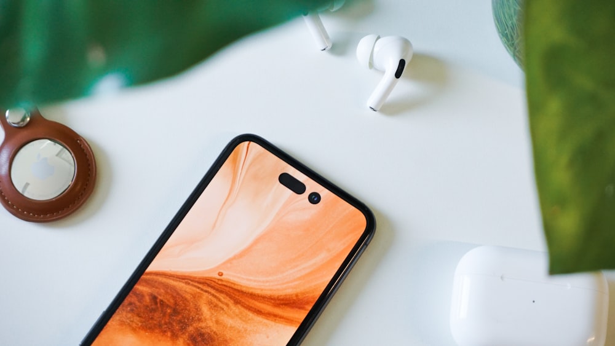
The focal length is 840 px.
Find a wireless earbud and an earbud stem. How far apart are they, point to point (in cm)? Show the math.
Wireless earbud: at (384, 61), depth ≈ 33.9 cm
Earbud stem: at (384, 88), depth ≈ 33.8 cm
Offset in the image plane ≈ 1.1 cm
Depth offset = 33.9 − 33.8 = 0.1 cm
Straight-line distance = √(offset in the image plane² + depth offset²) = √(1.1² + 0.1²) = 1.1 cm
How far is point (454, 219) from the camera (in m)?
0.346
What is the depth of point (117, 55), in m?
0.177
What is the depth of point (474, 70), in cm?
34.8
